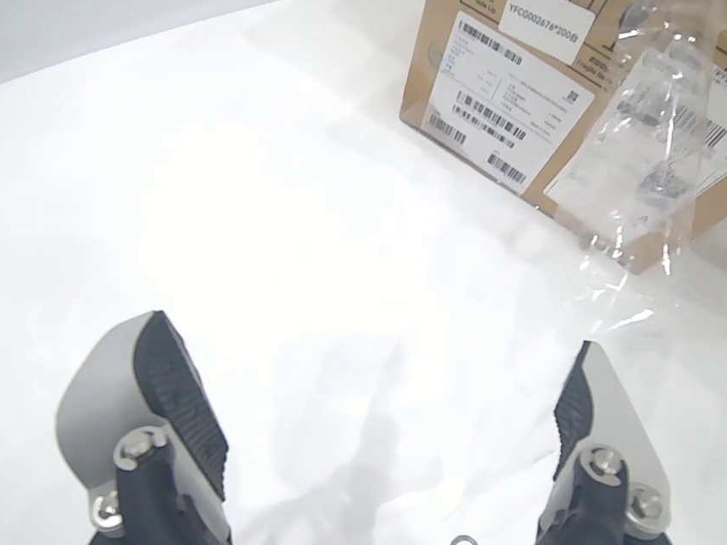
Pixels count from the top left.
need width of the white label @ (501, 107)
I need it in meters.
The white label @ (501, 107): about 0.100 m.

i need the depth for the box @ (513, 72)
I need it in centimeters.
Its depth is about 25.8 cm.

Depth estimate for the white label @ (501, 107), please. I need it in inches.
11.1 in.

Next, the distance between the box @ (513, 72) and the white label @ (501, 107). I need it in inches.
roughly 1.0 in

